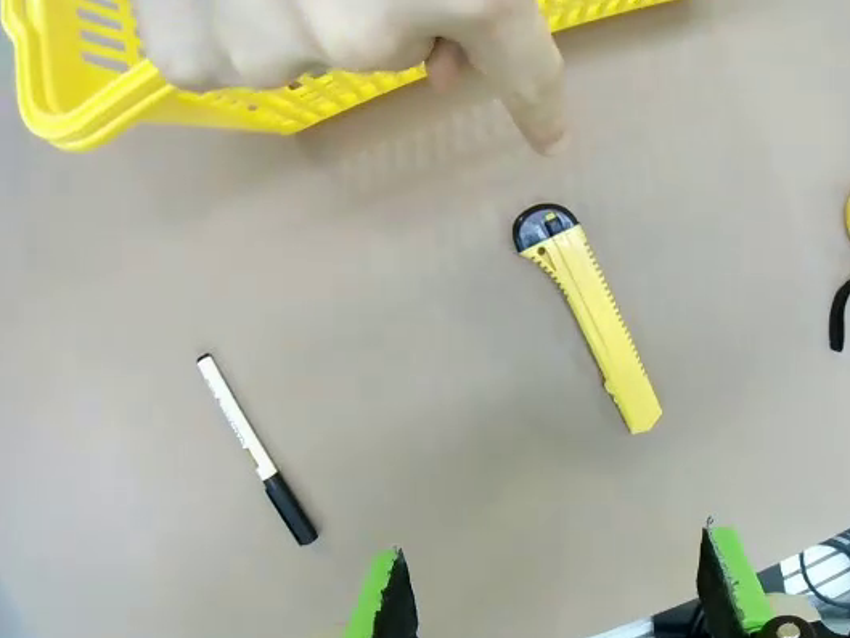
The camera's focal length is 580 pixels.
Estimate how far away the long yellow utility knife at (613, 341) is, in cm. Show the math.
Physical size ≈ 14.1 cm
Endpoints: (530, 208), (659, 415)
Size in the image = √((659 − 530)² + (415 − 208)²) = 244 px
Depth = focal length × physical size / size in the image = 580 × 14.1 / 244 = 33.5 cm
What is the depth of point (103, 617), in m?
0.379
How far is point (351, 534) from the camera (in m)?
0.359
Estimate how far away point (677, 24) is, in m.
0.300
